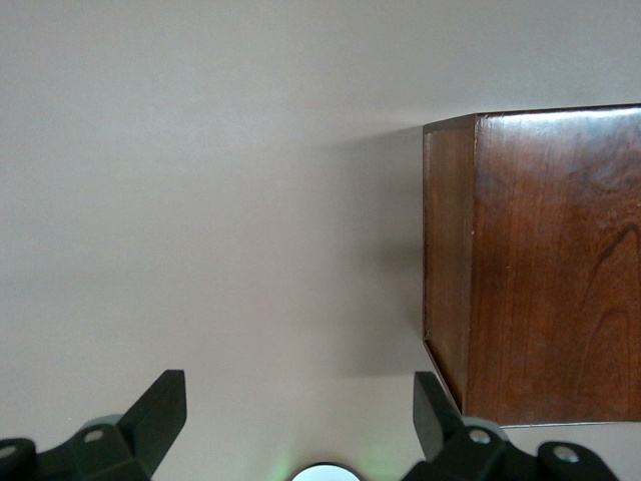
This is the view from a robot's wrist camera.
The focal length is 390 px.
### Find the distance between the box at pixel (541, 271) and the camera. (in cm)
39.3cm

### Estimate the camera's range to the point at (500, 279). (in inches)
15.6in

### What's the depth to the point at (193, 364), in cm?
66.4cm

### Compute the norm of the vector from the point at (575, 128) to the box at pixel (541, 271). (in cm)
14.0cm

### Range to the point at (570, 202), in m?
0.376m

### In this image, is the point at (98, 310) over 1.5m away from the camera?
no

